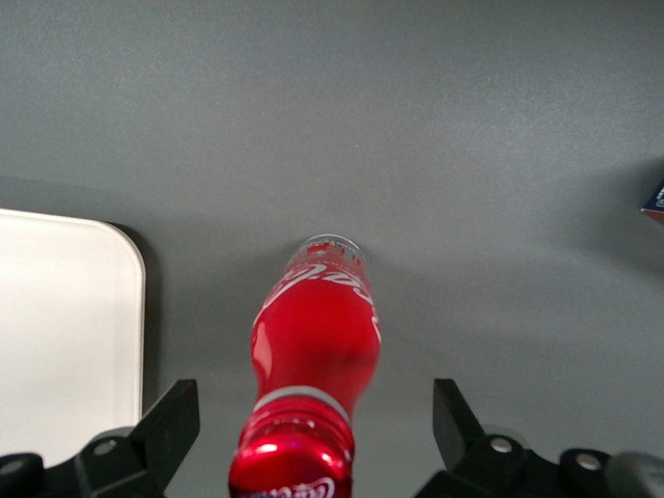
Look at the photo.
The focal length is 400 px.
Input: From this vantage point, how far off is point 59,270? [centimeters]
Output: 26.7 centimeters
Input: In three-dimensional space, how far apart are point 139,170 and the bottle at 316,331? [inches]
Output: 7.5 inches
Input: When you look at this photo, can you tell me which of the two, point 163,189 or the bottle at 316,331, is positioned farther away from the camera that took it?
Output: point 163,189
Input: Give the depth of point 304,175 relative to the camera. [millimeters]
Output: 258 millimeters
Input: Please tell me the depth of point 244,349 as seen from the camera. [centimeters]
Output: 28.1 centimeters
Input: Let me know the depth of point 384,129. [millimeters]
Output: 252 millimeters
